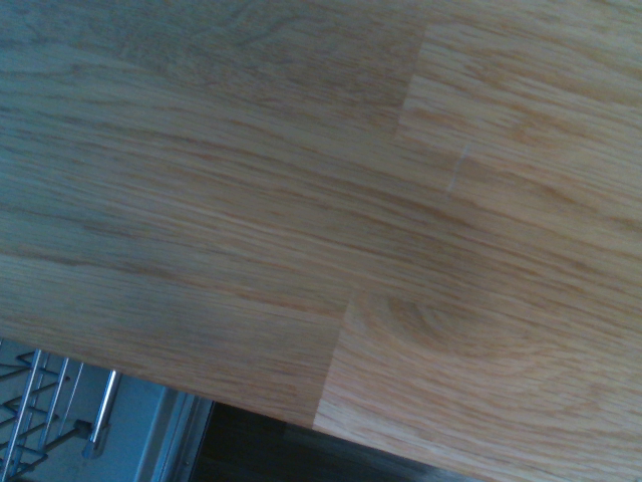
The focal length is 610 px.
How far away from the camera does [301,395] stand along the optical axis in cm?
20.6

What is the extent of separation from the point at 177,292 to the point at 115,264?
23mm

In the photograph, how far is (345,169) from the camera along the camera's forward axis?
0.680ft

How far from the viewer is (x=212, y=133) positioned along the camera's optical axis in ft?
0.681

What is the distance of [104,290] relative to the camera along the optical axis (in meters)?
0.207

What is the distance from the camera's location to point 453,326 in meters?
0.206

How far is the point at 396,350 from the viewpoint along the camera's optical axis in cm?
20.6

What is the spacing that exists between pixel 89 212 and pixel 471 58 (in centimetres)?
14.0

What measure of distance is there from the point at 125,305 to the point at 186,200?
0.041m

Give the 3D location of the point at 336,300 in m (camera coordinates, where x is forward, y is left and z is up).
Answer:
(0.207, -0.005, -0.022)

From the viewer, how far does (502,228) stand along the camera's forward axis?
20.6 cm

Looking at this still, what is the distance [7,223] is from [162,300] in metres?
0.058

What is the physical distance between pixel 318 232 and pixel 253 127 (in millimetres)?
42

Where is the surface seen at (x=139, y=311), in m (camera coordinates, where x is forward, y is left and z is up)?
(0.207, 0.062, -0.026)

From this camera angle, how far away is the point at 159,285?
207 millimetres

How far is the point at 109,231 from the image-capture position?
207mm

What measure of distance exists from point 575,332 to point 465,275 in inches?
1.61

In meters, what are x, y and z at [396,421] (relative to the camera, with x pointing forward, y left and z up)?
(0.205, -0.025, -0.062)
